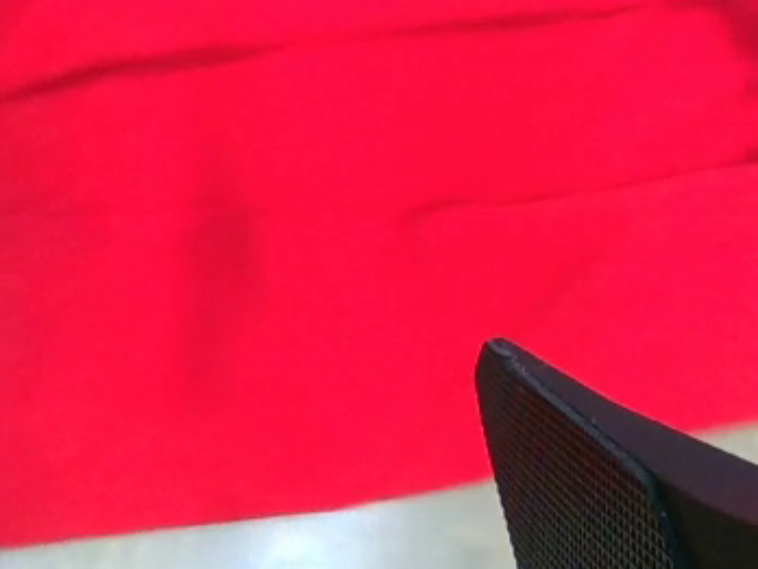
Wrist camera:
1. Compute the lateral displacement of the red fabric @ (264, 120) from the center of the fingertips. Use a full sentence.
For the fingers to line up with the red fabric, the hand should shift 0.010m right.
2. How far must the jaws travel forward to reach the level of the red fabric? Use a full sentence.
Along the tool axis, the red fabric sits beyond the tool tip by 0.169m.
